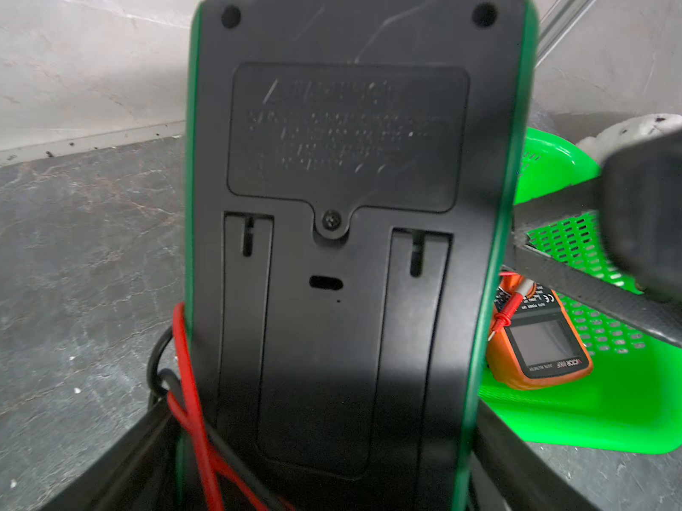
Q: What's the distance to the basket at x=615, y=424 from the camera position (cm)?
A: About 21.9 cm.
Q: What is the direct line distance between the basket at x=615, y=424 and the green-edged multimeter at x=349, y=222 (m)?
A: About 0.264 m apart.
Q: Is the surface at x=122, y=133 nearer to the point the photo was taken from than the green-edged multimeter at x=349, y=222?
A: no
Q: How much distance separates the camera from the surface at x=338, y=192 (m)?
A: Approximately 0.071 m.
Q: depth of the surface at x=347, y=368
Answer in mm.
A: Depth: 76 mm.
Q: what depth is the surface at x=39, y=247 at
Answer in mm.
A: 232 mm.
